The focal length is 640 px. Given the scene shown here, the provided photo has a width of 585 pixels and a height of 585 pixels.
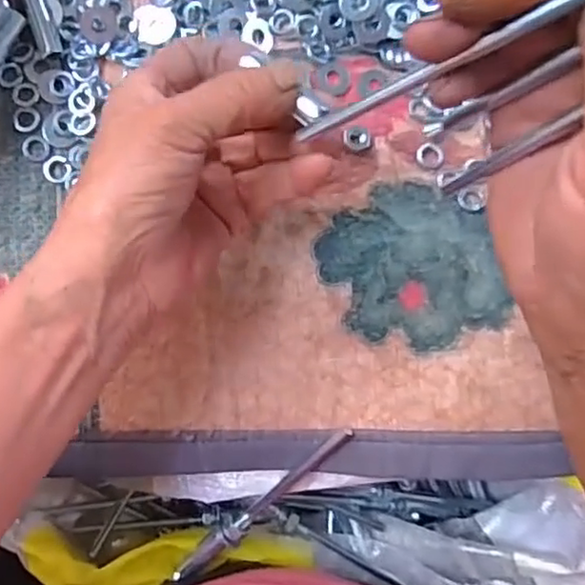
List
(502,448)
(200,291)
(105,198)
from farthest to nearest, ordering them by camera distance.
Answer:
(502,448)
(200,291)
(105,198)

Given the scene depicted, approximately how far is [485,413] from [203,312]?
14.7cm

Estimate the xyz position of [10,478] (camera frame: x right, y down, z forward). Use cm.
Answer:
(-11.2, 7.4, 23.6)

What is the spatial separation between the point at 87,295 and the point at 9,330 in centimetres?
3.3

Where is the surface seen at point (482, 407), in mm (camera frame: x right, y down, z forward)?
(88, 56, 343)

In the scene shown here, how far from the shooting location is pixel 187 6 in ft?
1.045

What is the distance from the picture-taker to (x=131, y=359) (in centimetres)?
31.3

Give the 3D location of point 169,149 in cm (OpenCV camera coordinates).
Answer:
(-4.6, -5.2, 22.5)

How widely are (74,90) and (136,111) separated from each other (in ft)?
0.289

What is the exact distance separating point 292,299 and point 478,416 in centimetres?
10.9

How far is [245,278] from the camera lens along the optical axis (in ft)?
1.033

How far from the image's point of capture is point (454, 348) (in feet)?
1.132

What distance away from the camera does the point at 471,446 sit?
0.350 metres

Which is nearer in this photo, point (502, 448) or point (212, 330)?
point (212, 330)

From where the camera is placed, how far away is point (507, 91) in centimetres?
24.4

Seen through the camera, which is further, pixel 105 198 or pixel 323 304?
pixel 323 304

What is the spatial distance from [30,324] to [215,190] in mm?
99

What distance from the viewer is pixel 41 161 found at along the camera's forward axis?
0.296 metres

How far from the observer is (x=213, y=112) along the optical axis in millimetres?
234

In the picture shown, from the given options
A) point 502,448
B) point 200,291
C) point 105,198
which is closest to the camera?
point 105,198

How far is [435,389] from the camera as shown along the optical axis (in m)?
0.341

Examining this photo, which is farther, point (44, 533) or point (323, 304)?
point (44, 533)

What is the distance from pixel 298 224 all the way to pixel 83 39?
0.144 m
